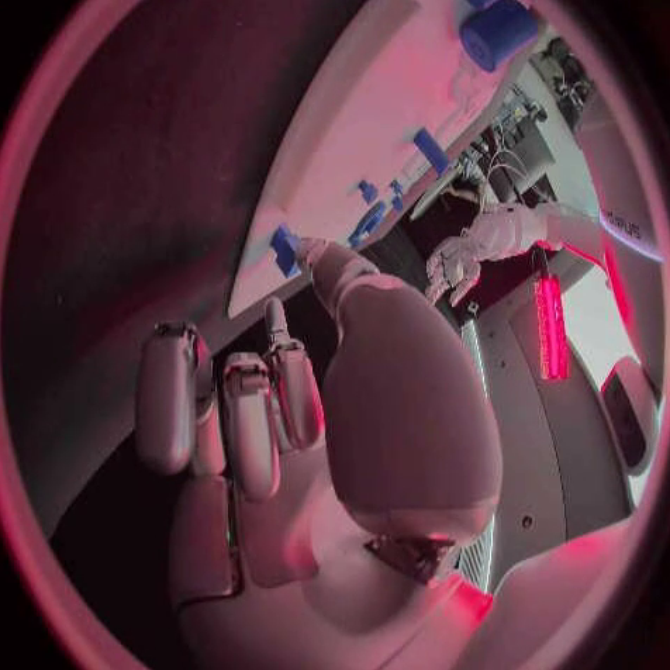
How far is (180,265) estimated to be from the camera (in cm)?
8.1

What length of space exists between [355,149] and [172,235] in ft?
0.341

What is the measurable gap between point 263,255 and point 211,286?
0.146 ft

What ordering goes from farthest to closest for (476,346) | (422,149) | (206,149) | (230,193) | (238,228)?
1. (476,346)
2. (422,149)
3. (238,228)
4. (230,193)
5. (206,149)

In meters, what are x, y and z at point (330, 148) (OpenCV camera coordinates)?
(-0.002, -0.073, 0.076)

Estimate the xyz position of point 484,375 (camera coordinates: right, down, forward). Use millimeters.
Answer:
(1789, 380, 1843)

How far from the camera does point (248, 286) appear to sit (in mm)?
156

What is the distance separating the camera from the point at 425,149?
0.126 metres

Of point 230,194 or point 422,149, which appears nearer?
point 230,194

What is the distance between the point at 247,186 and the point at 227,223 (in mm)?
20

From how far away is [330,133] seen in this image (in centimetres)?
6.7

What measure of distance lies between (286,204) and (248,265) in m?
0.057

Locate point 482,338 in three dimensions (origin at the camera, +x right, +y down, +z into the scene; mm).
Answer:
(2078, 38, 2224)

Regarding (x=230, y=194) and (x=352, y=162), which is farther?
(x=352, y=162)

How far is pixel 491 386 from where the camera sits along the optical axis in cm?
167.3

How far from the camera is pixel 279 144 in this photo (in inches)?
2.93

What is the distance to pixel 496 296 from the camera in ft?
7.538

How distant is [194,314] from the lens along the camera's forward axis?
0.122m

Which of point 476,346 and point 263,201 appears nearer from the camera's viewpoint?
point 263,201

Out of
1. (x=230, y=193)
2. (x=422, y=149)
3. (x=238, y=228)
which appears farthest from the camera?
(x=422, y=149)

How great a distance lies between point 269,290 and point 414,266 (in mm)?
2133

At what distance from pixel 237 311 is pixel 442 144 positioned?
1.161ft

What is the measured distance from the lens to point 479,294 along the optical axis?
2388 mm
